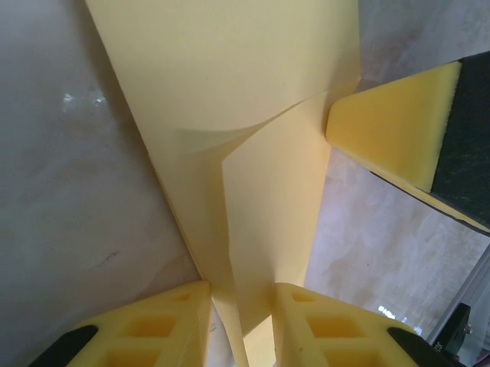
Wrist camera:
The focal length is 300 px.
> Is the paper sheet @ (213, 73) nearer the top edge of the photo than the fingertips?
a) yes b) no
a)
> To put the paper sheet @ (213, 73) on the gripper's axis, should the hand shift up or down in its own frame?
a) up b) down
a)
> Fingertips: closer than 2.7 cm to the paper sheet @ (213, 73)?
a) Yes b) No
b)
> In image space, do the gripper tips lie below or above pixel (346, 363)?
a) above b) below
a)
